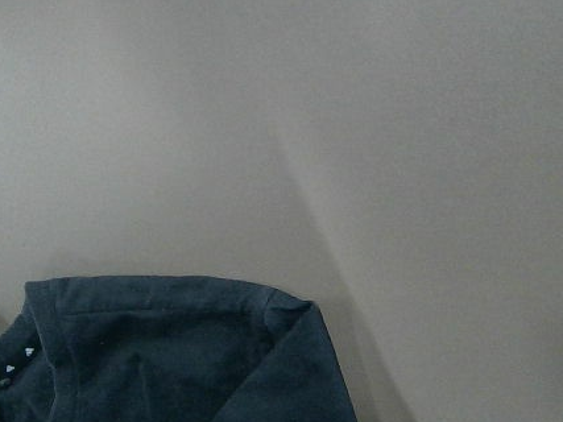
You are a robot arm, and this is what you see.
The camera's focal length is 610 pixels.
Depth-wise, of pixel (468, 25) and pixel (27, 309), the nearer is pixel (468, 25).
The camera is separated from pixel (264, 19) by 273 mm.
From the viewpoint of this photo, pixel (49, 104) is 323 mm away.
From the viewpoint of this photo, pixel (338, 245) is 281 mm away.
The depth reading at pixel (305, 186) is 281 mm.
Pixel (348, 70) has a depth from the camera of 264 mm.
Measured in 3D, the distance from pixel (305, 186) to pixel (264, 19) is 78 mm.
